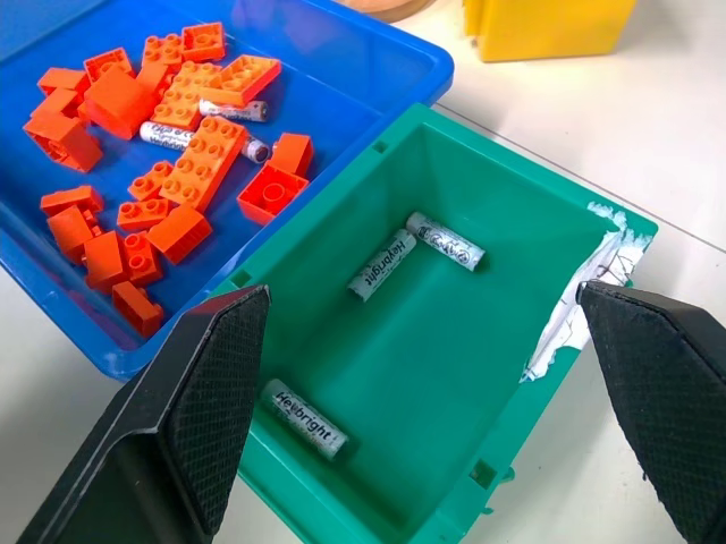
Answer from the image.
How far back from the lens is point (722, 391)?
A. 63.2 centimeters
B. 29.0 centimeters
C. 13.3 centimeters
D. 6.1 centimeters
D
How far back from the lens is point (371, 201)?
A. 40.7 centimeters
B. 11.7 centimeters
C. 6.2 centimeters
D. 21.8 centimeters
D
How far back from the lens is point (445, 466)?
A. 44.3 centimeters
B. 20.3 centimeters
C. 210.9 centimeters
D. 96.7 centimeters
B
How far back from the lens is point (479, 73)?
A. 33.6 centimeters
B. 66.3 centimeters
A
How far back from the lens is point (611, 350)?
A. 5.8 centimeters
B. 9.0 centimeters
B
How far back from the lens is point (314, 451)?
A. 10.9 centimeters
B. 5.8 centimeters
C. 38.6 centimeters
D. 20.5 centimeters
D
